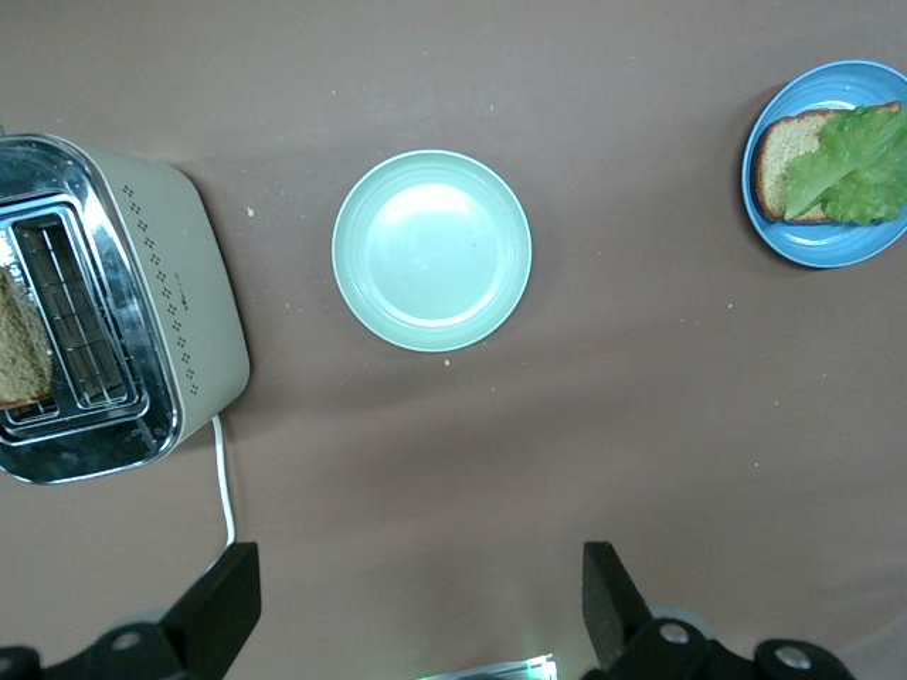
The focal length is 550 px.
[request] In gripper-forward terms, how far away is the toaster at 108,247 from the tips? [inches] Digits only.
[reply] 9.0
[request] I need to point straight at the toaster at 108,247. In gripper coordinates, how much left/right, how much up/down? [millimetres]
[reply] left 236, up 112
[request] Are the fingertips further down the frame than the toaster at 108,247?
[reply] yes
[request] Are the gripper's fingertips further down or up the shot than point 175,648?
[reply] up
